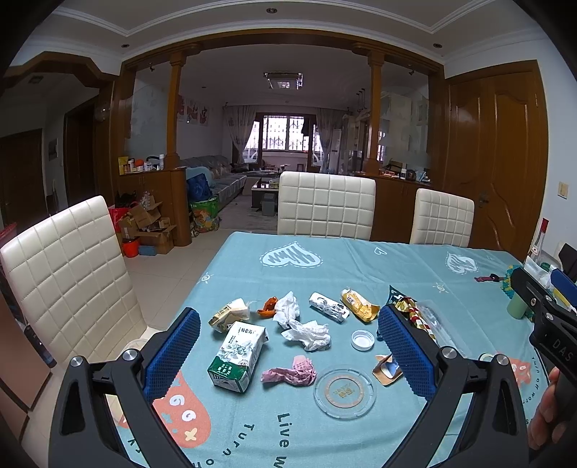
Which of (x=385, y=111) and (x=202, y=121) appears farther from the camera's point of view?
(x=202, y=121)

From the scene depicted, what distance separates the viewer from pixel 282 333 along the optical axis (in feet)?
1.099

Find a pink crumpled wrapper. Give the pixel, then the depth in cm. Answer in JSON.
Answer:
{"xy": [290, 373], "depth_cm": 26.4}

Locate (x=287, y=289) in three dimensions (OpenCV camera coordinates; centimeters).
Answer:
(-0.3, 9.9, 47.7)

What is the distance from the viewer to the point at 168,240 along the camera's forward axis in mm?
2160

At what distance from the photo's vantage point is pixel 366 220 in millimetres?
883

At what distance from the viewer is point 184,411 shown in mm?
203

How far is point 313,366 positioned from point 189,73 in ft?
13.827

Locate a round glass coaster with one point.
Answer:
[344, 391]

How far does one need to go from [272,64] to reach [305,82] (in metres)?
1.028

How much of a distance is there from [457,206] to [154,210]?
254.7cm

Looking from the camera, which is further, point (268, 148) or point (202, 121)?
point (268, 148)

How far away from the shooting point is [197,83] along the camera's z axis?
3157 mm

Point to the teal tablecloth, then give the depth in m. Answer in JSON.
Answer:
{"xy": [325, 274], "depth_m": 0.544}

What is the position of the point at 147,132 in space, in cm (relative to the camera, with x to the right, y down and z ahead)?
(-174.3, -138.3, 205.9)

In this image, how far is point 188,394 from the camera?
0.229 m

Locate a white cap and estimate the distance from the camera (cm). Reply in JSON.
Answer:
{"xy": [362, 339], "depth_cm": 34.6}

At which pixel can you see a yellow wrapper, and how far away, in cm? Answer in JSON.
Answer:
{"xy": [359, 306], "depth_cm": 40.4}

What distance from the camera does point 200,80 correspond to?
304.6 centimetres

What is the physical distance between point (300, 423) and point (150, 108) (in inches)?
123.00

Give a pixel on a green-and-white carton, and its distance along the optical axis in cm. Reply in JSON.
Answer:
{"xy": [237, 355], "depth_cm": 26.6}

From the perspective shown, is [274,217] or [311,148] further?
[311,148]

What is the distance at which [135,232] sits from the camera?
1.965 metres
